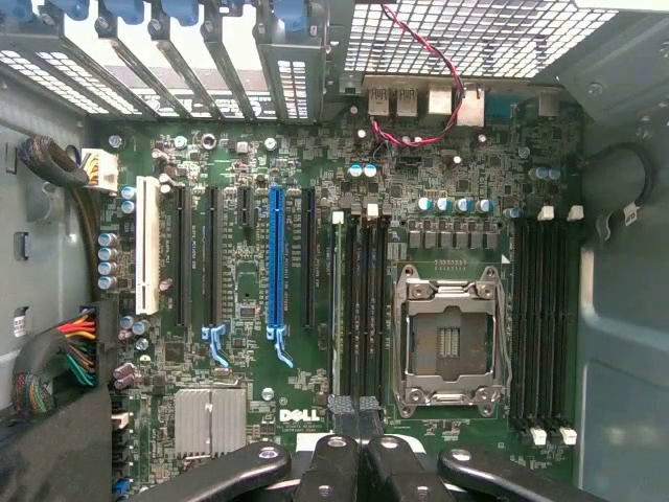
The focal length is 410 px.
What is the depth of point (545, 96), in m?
0.26
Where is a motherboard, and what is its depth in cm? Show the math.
Location: (298, 269)
Opposite edges: (120, 302), (577, 290)
Size in pixels = √((577 - 120)² + (302 - 290)²) = 457 px
True size ≈ 30.9 cm
Distance from the camera = focal length · true size / size in pixels = 410 · 30.9 / 457 = 27.7 cm
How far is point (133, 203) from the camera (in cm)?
26.2
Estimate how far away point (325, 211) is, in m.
0.27
